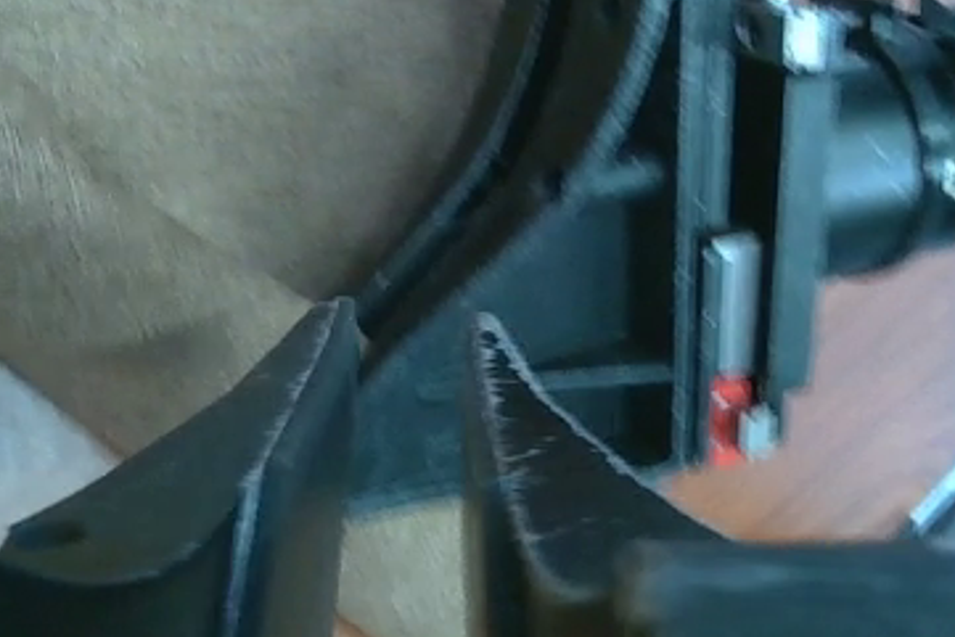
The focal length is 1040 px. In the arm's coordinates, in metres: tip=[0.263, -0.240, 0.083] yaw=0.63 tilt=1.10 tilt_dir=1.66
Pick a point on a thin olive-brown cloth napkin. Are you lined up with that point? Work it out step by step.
Thin olive-brown cloth napkin: at (130, 117)
Going straight down, the gripper lands at: (192, 306)
Gap right in the picture: about -0.005 m
Gap up in the picture: about 0.034 m
Picture right, in the arm's axes = (cos(yaw), sin(yaw)) = (cos(0.63), sin(0.63)) = (0.808, 0.589)
Picture up, in the arm's axes = (-sin(yaw), cos(yaw)) = (-0.589, 0.808)
Move = gap right * picture right + gap up * picture up = -0.005 * (0.808, 0.589) + 0.034 * (-0.589, 0.808) = (-0.024, 0.025) m
New position = tip + move = (0.263, -0.240) + (-0.024, 0.025) = (0.239, -0.215) m
Length of the move = sqrt((-0.024)^2 + 0.025^2) = 0.035 m
Lined up (within 0.02 m)? 0.035 >= 0.02, so no
